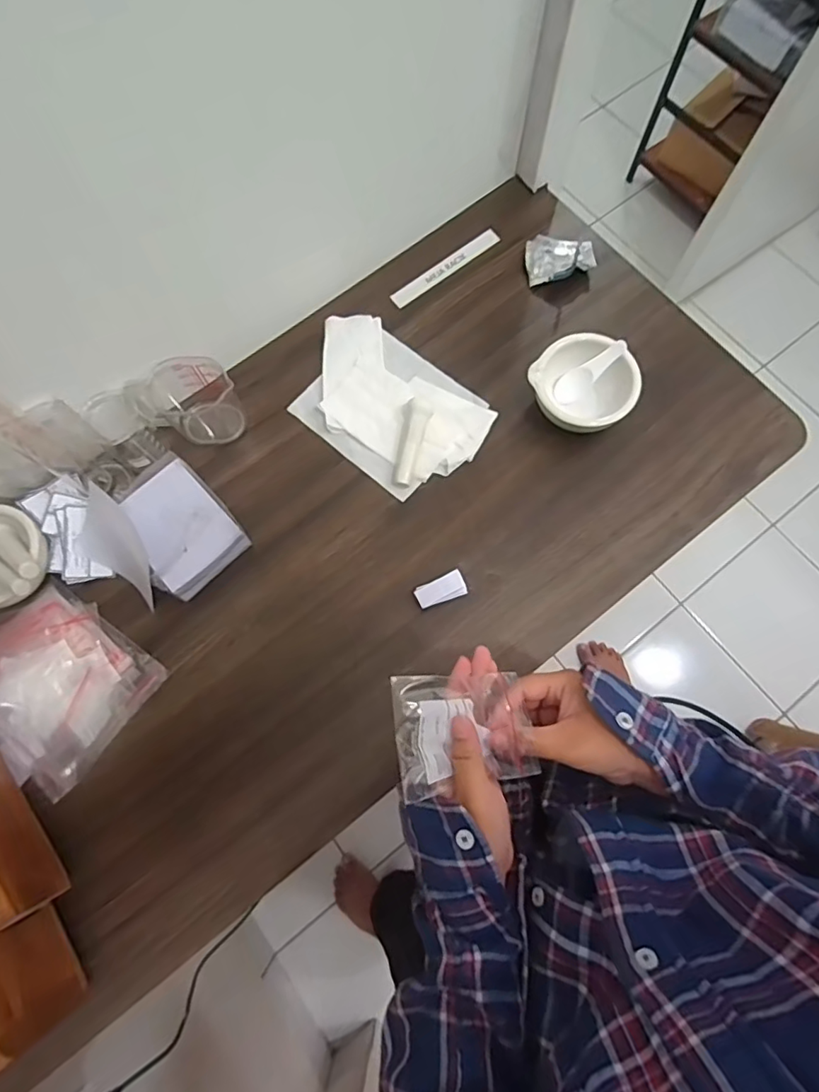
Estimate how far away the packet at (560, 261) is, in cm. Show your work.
Endpoints: (524, 261), (596, 261)
Real span: about 8.0 cm
Span in the image = 596 - 524 = 72 px
Focal length: about 550 px
Distance from the camera = focal length * real span / span in the image = 550 * 8.0 / 72 = 61.1 cm
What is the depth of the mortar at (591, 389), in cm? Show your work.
Endpoints: (526, 380), (642, 380)
Real span: about 11.6 cm
Span in the image = 642 - 526 = 116 px
Distance from the camera = focal length * real span / span in the image = 550 * 11.6 / 116 = 55.0 cm
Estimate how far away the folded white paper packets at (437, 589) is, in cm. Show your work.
Endpoints: (417, 602), (464, 580)
Real span: about 5.0 cm
Span in the image = sqrt((464 - 417)^2 + (602 - 580)^2) = 52 px
Distance from the camera = focal length * real span / span in the image = 550 * 5.0 / 52 = 52.9 cm
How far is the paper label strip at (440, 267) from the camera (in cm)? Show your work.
Endpoints: (394, 304), (497, 234)
Real span: about 14.3 cm
Span in the image = sqrt((497 - 394)^2 + (304 - 234)^2) = 125 px
Distance from the camera = focal length * real span / span in the image = 550 * 14.3 / 125 = 62.9 cm
